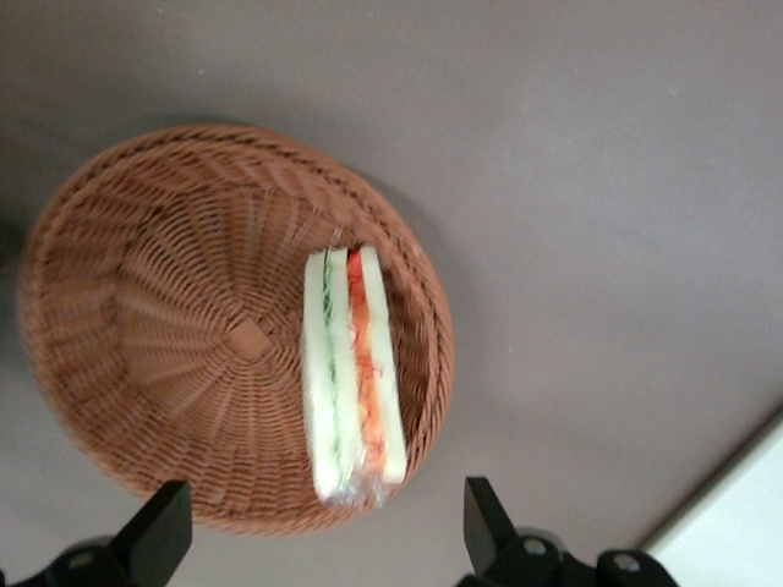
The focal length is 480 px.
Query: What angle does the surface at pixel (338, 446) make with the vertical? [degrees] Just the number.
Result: 43
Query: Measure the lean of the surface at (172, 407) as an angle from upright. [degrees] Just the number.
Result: 88
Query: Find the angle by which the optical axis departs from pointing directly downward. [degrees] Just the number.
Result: 18
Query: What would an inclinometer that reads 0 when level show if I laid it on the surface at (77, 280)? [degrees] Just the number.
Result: 52
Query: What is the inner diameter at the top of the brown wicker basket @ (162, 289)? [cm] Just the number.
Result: 27.2
